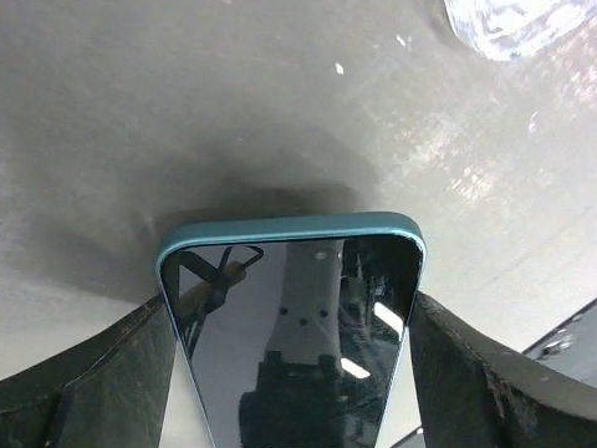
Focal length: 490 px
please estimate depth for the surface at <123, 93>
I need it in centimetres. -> About 10.4 cm.
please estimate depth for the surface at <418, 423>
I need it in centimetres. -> About 26.6 cm.
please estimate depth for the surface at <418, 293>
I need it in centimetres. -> About 14.1 cm.
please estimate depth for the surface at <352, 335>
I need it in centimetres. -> About 14.9 cm.
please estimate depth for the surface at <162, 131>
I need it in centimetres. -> About 11.2 cm.
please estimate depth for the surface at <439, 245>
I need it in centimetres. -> About 17.0 cm.
